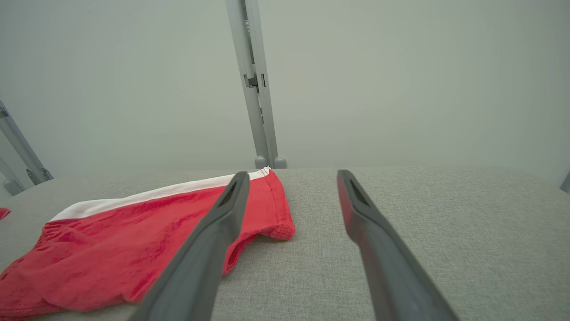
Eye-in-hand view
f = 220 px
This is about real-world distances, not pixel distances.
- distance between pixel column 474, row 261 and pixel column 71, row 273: 382 mm.
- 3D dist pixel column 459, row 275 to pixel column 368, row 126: 480 mm.
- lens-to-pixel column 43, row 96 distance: 751 mm.
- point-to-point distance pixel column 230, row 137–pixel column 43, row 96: 713 mm.
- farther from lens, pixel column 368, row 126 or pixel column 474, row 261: Pixel column 368, row 126.
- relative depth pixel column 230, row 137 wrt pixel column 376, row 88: 155 mm.
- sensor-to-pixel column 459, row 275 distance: 199 mm.
